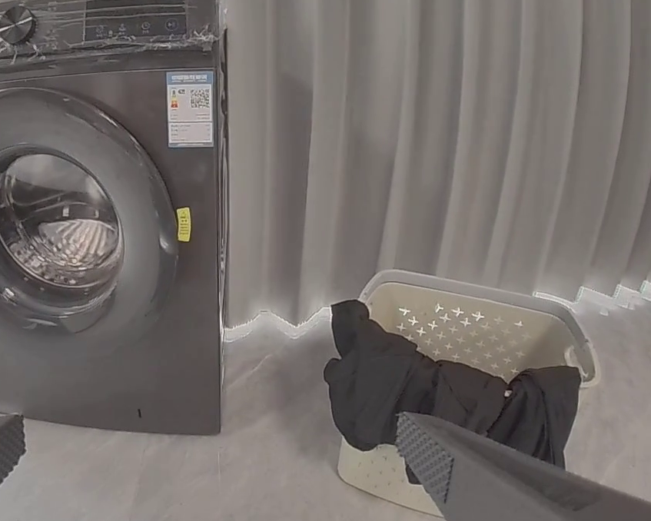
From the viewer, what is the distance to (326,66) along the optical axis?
930 millimetres

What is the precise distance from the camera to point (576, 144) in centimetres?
121.1

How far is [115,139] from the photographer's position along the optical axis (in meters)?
0.475

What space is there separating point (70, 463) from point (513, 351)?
0.890 meters

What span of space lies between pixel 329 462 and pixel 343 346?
312 mm

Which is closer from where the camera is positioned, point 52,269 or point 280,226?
point 52,269

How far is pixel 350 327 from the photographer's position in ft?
2.030

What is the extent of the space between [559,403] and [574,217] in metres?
1.058

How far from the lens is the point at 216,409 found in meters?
0.748

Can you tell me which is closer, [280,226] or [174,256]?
[174,256]

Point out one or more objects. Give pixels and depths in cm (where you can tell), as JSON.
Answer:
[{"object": "dark grey front-loading washing machine", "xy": [63, 219]}, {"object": "cream laundry basket", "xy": [493, 327], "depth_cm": 78.1}]

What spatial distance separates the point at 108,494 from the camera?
0.610 metres

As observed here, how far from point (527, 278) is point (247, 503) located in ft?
3.693

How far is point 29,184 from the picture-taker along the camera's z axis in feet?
1.917

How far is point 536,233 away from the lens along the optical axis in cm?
129.3

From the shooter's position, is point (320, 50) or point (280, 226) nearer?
point (320, 50)

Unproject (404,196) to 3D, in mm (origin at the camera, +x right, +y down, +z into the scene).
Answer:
(221, -173, 1117)

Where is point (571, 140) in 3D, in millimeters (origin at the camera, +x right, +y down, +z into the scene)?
(779, -345, 1169)
